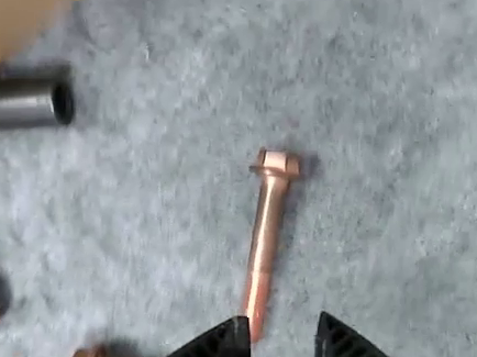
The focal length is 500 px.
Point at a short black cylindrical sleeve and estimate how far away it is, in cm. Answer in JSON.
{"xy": [18, 99], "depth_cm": 18.7}
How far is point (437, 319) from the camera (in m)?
0.198
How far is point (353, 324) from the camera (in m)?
0.200
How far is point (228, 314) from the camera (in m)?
0.201
